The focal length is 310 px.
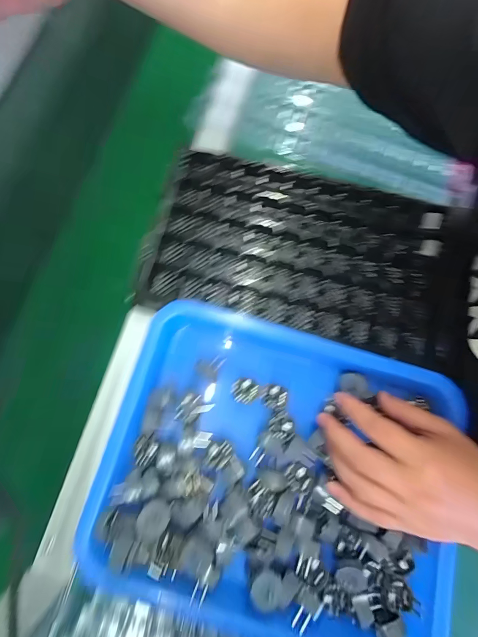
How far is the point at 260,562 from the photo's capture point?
295 mm

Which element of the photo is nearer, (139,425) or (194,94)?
(139,425)

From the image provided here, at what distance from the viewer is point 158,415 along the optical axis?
0.314 metres

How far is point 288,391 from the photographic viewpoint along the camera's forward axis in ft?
1.120

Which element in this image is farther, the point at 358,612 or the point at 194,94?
the point at 194,94

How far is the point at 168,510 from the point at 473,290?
1.123ft

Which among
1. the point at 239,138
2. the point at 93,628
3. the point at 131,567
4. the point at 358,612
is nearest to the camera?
the point at 93,628

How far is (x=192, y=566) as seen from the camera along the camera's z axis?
283 millimetres

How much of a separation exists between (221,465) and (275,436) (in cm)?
6.1

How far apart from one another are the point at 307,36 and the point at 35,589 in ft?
1.767

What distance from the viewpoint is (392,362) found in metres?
0.328

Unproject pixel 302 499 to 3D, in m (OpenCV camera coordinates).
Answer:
(0.060, 0.173, 0.315)

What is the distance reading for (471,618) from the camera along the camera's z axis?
50.20 inches

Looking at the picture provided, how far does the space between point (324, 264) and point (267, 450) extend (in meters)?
0.217

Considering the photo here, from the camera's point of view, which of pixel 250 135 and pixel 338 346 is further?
pixel 250 135

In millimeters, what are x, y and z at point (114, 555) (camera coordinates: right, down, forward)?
(-106, 198, 273)

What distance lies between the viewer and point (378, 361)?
1.076ft

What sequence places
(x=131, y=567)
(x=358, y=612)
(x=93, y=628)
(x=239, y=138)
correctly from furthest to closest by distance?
(x=239, y=138) → (x=358, y=612) → (x=131, y=567) → (x=93, y=628)

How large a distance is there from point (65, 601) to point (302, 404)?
256 mm

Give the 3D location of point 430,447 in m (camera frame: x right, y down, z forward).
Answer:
(0.158, 0.105, 0.271)

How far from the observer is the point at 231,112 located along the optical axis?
15.00 inches

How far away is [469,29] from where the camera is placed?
7.87 inches

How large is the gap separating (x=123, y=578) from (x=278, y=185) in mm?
425
